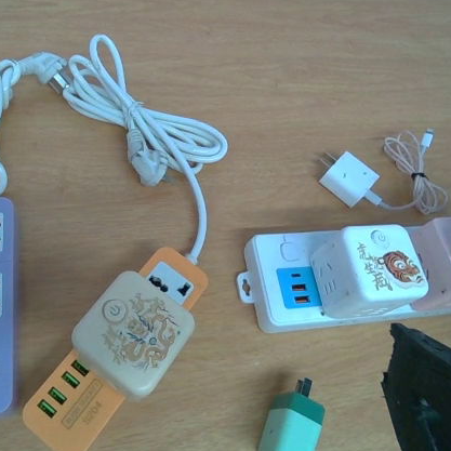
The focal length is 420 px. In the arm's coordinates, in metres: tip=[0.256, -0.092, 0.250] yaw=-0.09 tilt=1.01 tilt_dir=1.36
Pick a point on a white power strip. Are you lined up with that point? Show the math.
White power strip: pixel (272, 252)
Where the gripper would land if it went straight down: (117, 422)
Gap right in the image: about 0.116 m
Gap up in the image: about 0.129 m
Image right, in the arm's axes = (cos(yaw), sin(yaw)) = (cos(-0.09), sin(-0.09)) = (0.996, -0.090)
Image up, in the arm's axes = (-sin(yaw), cos(yaw)) = (0.090, 0.996)
Move = gap right * image right + gap up * image up = 0.116 * (0.996, -0.090) + 0.129 * (0.090, 0.996) = (0.127, 0.118) m
New position = tip + move = (0.256, -0.092) + (0.127, 0.118) = (0.383, 0.026) m
Length of the move = sqrt(0.127^2 + 0.118^2) = 0.173 m
Lined up (within 0.02 m)? 0.173 >= 0.02, so no
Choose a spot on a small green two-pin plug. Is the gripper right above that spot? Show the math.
Small green two-pin plug: pixel (290, 436)
Where the gripper would land if it went straight down: (117, 422)
Gap right in the image: about 0.113 m
Gap up in the image: about -0.008 m
Image right, in the arm's axes = (cos(yaw), sin(yaw)) = (cos(-0.09), sin(-0.09)) = (0.996, -0.090)
Image up, in the arm's axes = (-sin(yaw), cos(yaw)) = (0.090, 0.996)
Move = gap right * image right + gap up * image up = 0.113 * (0.996, -0.090) + (-0.008) * (0.090, 0.996) = (0.112, -0.018) m
New position = tip + move = (0.256, -0.092) + (0.112, -0.018) = (0.368, -0.110) m
Length of the move = sqrt(0.112^2 + (-0.018)^2) = 0.113 m
Lined up (within 0.02 m)? 0.113 >= 0.02, so no
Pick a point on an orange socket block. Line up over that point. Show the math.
Orange socket block: pixel (74, 405)
Where the gripper would land if it went straight down: (117, 422)
Gap right in the image: about -0.030 m
Gap up in the image: about 0.007 m
Image right, in the arm's axes = (cos(yaw), sin(yaw)) = (cos(-0.09), sin(-0.09)) = (0.996, -0.090)
Image up, in the arm's axes = (-sin(yaw), cos(yaw)) = (0.090, 0.996)
Move = gap right * image right + gap up * image up = -0.030 * (0.996, -0.090) + 0.007 * (0.090, 0.996) = (-0.029, 0.010) m
New position = tip + move = (0.256, -0.092) + (-0.029, 0.010) = (0.227, -0.082) m
Length of the move = sqrt((-0.029)^2 + 0.010^2) = 0.031 m
Lined up to begin with (within 0.02 m)? 0.031 >= 0.02, so no
